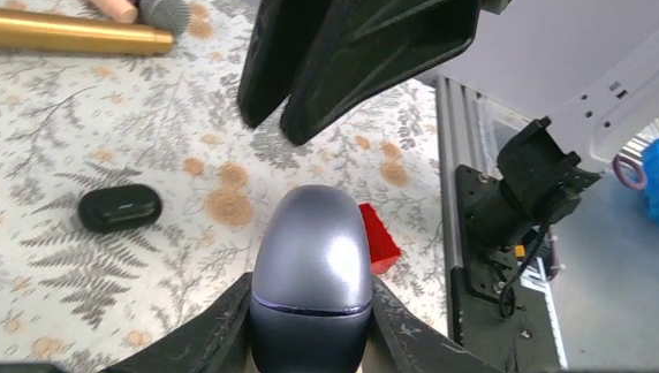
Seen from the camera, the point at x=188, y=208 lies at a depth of 0.44 m.
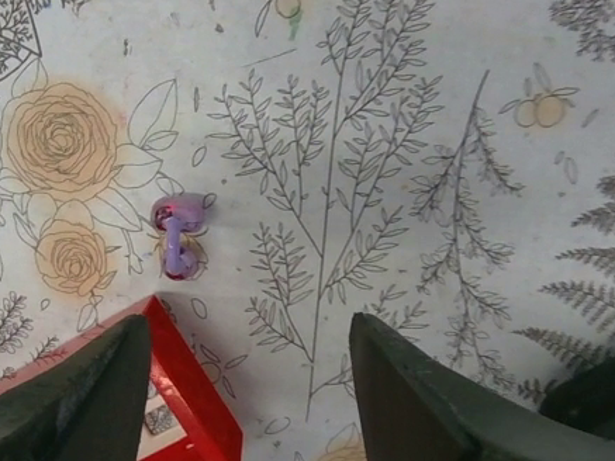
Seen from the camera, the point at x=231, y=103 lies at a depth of 0.20 m.
